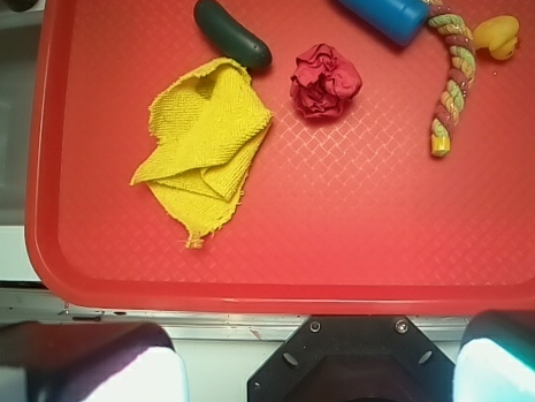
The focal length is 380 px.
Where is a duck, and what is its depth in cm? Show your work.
Pixel: (497, 37)
Endpoints: (473, 38), (517, 38)
Size in the image = 517 − 473 = 44 px
Physical size ≈ 3.0 cm
Distance = focal length × physical size ÷ size in the image = 380 × 3.0 ÷ 44 = 25.9 cm
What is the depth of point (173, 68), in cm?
27.7
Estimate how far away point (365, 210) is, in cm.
26.4
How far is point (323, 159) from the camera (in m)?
0.27
